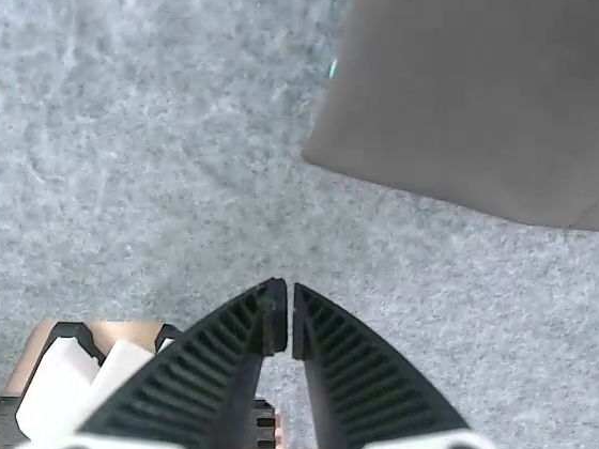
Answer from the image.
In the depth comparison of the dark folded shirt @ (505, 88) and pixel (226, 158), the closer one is the dark folded shirt @ (505, 88).
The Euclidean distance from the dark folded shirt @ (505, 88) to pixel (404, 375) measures 4.6 inches.
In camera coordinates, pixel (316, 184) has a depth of 8.7 inches.
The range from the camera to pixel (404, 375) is 3.7 inches.
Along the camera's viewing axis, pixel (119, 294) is 9.7 inches out.
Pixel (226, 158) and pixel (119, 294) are 3.6 inches apart.
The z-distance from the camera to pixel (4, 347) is 10.4 inches.
